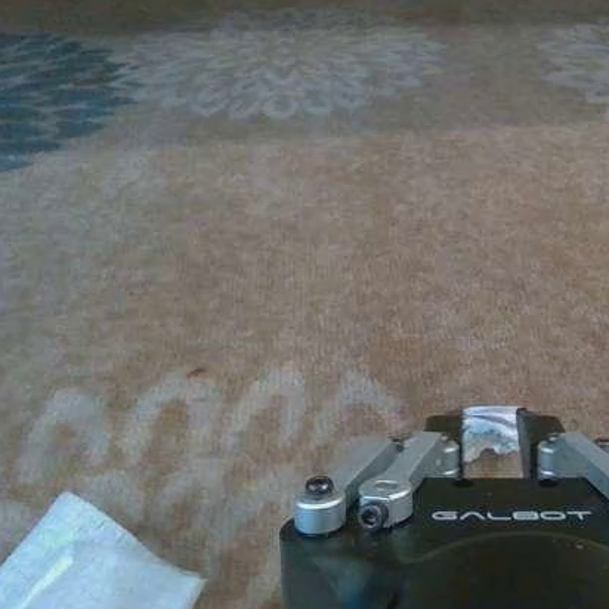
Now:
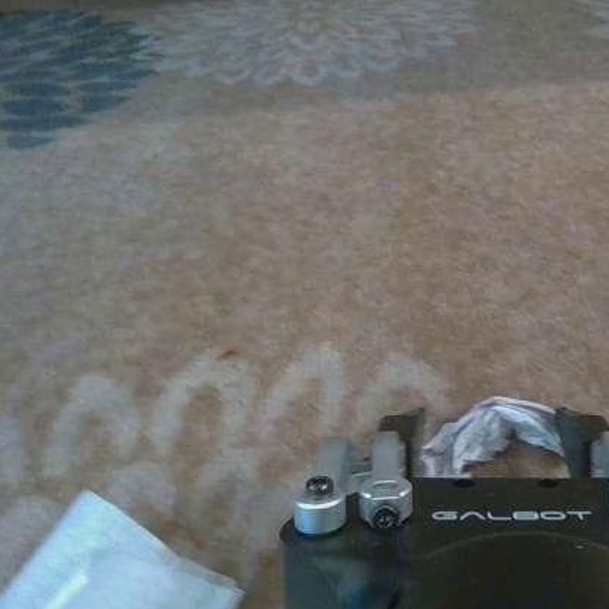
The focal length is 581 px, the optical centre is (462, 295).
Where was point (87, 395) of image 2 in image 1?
[62, 408]
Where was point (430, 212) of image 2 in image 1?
[390, 243]
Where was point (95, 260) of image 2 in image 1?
[70, 282]
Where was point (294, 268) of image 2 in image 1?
[261, 293]
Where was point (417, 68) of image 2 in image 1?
[384, 106]
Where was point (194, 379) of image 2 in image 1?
[164, 394]
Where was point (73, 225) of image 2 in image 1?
[49, 247]
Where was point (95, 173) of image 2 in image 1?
[71, 198]
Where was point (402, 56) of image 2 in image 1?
[371, 95]
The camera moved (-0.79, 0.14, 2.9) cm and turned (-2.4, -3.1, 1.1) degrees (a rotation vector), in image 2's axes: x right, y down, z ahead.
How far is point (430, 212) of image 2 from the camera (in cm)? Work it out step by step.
In image 1: (390, 243)
Lens distortion: small
Corrected for the turn = (390, 243) rotated by (2.4, 3.1, -1.1) degrees = (420, 220)
Shift in x = 420 - 430 = -10 px
Pixels from centre = 420 - 462 = -42 px
Depth = (focal length * move right - pixels from centre * move ahead) / shift = (581 * (-0.79) - (-42) * 2.9) / (-10) = (-458.99 - (-121.8)) / (-10) = -337.19 / (-10) = 33.7 cm
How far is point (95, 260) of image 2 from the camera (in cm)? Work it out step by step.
In image 1: (70, 282)
Lens distortion: small
Corrected for the turn = (70, 282) rotated by (2.4, 3.1, -1.1) degrees = (113, 265)
Shift in x = 113 - 95 = 18 px
Pixels from centre = 113 - 462 = -349 px
Depth = (focal length * move right - pixels from centre * move ahead) / shift = (581 * (-0.79) - (-349) * 2.9) / 18 = (-458.99 - (-1012.1)) / 18 = 553.11 / 18 = 30.7 cm
